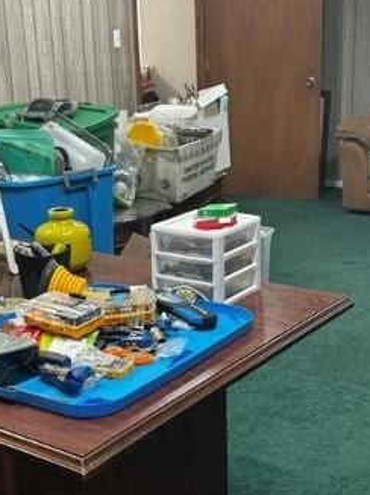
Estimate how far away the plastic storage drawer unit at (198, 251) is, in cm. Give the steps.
Opposite edges: (150, 257), (261, 257)
Real span ≈ 22.9 cm
Span in pixels = 261 - 150 = 111 px
Focal length ≈ 800 px
Distance from the camera = focal length × real span / span in pixels = 800 × 22.9 / 111 = 165.0 cm
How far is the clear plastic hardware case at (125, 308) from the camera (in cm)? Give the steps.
Opposite edges: (86, 297), (155, 297)
Real span ≈ 12.8 cm
Span in pixels = 155 - 86 = 69 px
Distance from the camera = focal length × real span / span in pixels = 800 × 12.8 / 69 = 148.4 cm
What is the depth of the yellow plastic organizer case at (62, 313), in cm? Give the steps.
Opposite edges: (21, 308), (102, 322)
Real span ≈ 14.7 cm
Span in pixels = √((102 - 21)² + (322 - 308)²) = 82 px
Distance from the camera = focal length × real span / span in pixels = 800 × 14.7 / 82 = 143.4 cm
